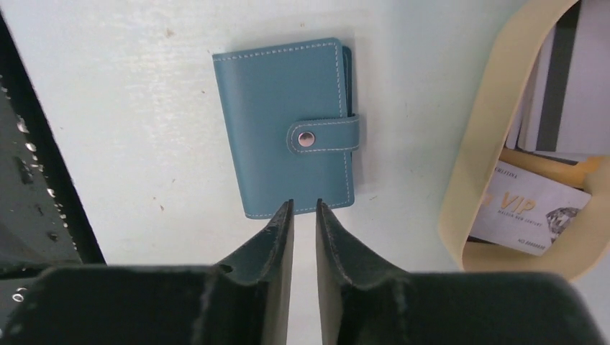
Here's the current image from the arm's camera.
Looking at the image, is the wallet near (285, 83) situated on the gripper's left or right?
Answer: left
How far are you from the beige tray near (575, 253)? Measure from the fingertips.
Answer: 20.6 centimeters
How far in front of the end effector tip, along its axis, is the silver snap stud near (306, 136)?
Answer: 4.8 centimeters
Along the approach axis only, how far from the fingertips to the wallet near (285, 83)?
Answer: 6.5 centimeters
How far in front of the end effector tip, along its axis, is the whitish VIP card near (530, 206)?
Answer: 3.4 centimeters
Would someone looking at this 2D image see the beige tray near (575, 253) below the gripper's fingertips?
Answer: yes
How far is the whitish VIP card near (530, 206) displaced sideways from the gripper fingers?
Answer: right 15.5 centimeters
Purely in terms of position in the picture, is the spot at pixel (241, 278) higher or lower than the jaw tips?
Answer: lower
